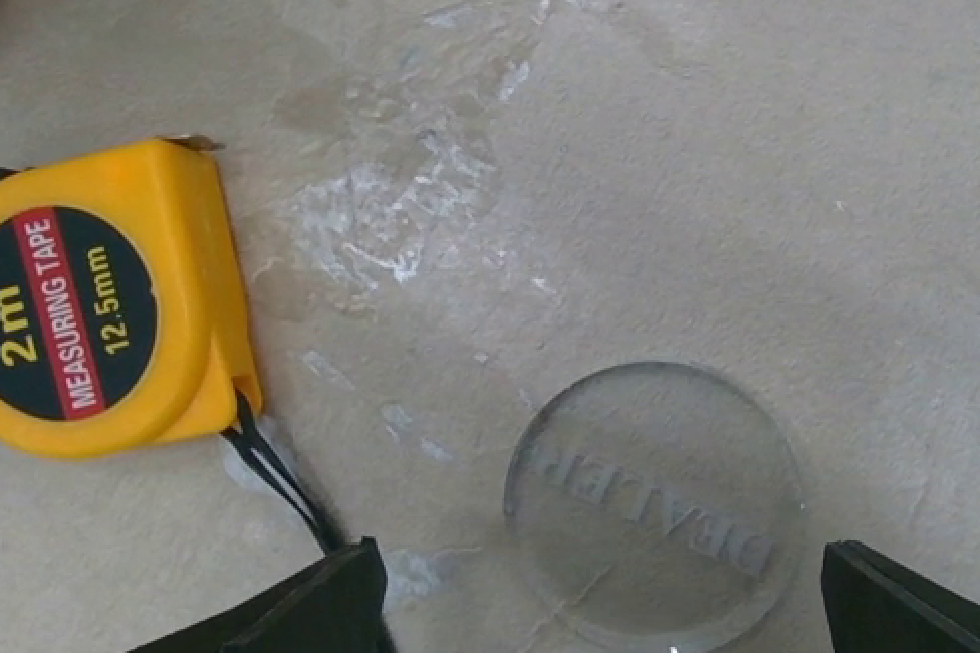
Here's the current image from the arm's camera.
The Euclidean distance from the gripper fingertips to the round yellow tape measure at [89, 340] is 10.4 centimeters.
